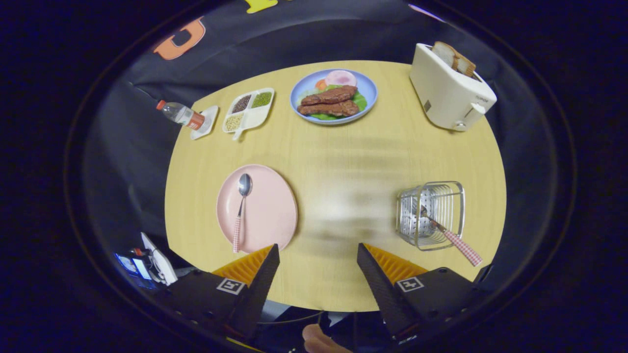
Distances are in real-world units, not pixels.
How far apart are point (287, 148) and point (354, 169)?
0.503ft

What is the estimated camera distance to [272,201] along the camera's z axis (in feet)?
1.009

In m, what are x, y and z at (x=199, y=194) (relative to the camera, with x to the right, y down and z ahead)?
(-0.351, 0.051, 0.368)

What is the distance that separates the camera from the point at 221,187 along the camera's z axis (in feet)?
1.028

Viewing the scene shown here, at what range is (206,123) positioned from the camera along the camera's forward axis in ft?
1.307

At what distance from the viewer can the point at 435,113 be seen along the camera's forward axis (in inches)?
8.89

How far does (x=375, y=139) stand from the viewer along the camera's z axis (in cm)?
29.8

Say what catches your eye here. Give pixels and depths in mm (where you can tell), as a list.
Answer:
- fork [449, 234]
- spoon [241, 210]: 306 mm
- wire holder [431, 215]
- pink plate [274, 210]: 303 mm

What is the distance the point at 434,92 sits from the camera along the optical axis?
190mm

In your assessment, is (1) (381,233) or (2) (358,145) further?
(2) (358,145)

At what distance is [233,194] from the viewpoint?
0.328 meters

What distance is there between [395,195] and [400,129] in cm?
16.1

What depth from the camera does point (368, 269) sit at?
0.105 m

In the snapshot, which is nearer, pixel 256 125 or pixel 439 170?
pixel 439 170

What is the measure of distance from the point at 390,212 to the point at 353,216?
71mm

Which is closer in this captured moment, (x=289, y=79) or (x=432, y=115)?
(x=432, y=115)

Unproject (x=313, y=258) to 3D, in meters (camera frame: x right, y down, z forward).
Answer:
(-0.010, 0.174, 0.272)

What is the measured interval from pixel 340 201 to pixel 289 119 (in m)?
0.250
